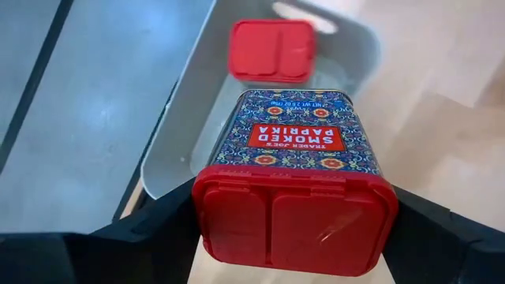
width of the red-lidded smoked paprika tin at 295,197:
5.8cm
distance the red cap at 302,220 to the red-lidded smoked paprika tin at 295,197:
1.0cm
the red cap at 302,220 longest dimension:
6.3cm
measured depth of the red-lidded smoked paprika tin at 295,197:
8.0cm
